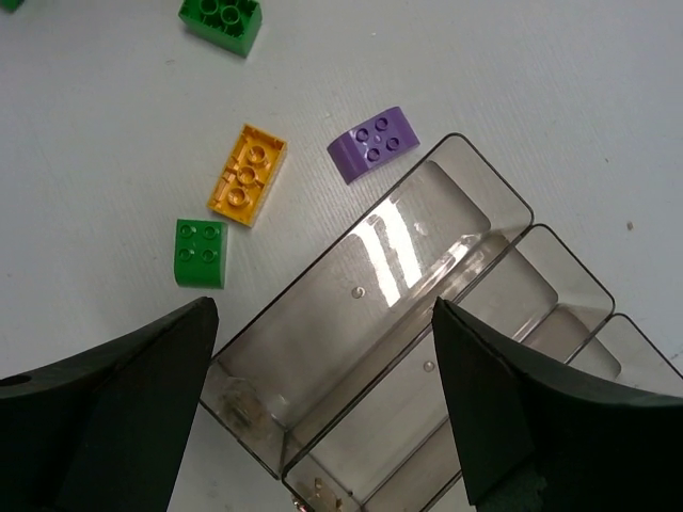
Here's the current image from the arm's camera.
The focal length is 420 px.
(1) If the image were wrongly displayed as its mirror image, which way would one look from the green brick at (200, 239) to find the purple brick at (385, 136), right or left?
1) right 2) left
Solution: 2
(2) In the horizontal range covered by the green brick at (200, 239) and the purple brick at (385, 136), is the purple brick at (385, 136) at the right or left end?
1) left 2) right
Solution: 2
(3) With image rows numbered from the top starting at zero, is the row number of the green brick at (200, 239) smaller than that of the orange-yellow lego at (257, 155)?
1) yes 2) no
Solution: 2
